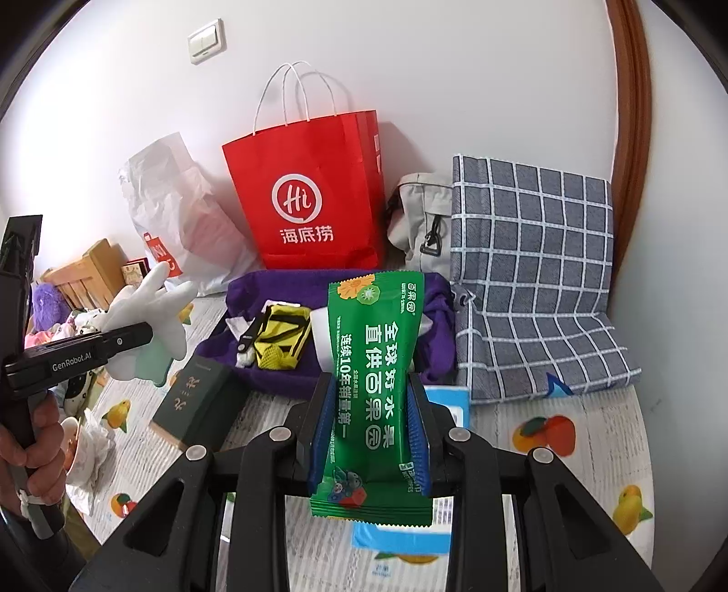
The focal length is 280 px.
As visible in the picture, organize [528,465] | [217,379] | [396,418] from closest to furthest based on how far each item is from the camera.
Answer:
[528,465] < [396,418] < [217,379]

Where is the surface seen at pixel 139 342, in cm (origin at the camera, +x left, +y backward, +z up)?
(19.0, -17.2, -2.7)

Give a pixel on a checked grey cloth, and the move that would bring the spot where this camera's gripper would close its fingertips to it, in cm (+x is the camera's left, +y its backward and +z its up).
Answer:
(533,283), offset (-22.3, -21.0, 7.3)

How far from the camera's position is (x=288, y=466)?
0.068m

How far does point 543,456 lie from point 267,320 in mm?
381

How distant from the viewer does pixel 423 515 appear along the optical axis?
0.087 metres

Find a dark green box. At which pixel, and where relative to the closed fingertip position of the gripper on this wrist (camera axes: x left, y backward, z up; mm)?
[194,405], offset (196, -127, -70)

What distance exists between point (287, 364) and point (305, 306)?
125 millimetres

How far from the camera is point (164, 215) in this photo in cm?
35.5

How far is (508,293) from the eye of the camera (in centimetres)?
34.6

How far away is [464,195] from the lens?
31.8 cm

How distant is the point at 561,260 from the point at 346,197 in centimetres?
32.6

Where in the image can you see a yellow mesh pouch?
(279, 342)

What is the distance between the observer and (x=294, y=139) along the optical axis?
1.098ft

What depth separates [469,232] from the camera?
32.5 cm

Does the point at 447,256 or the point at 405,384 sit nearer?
the point at 405,384

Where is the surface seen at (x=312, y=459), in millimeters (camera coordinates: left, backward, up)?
(16, -70, -42)

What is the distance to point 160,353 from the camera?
205mm

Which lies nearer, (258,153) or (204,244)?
(258,153)

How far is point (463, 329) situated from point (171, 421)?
363mm
